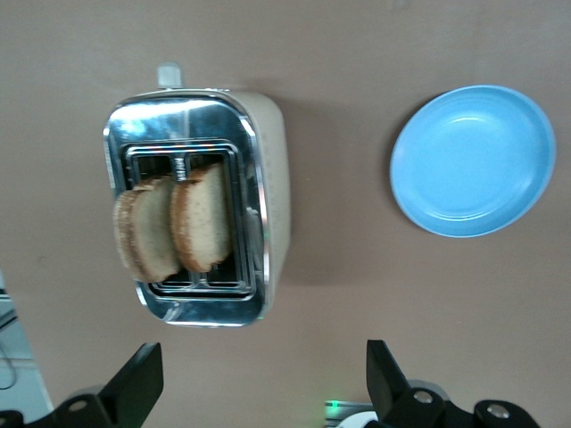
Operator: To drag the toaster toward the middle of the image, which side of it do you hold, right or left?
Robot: Right.
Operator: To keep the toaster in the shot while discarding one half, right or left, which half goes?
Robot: Right.
